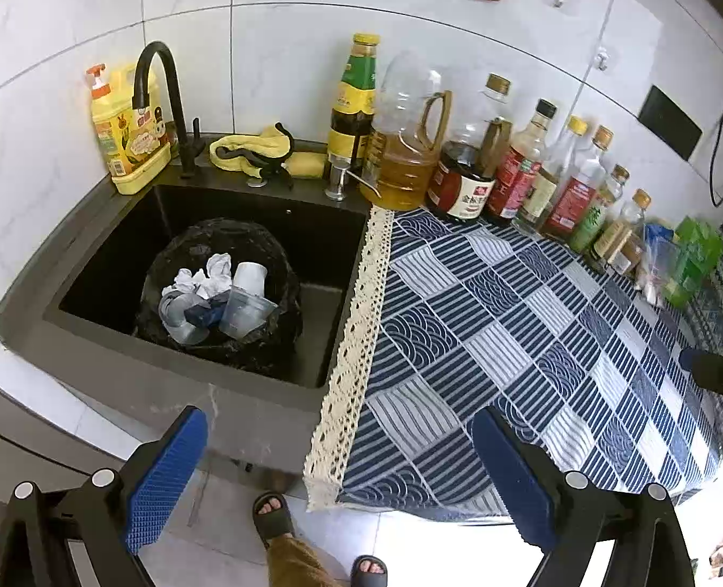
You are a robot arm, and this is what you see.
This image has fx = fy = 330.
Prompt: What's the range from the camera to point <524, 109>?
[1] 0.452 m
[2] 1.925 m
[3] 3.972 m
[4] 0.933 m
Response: 1

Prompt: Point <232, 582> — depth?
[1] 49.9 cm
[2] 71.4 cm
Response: 2

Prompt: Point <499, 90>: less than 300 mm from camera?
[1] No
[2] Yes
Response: 1

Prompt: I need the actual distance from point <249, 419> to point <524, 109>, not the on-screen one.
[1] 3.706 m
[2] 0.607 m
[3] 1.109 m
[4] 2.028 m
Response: 2

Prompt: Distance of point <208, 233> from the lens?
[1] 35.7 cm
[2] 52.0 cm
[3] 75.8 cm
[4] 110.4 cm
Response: 2

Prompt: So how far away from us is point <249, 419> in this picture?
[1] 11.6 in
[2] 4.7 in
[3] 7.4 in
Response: 1

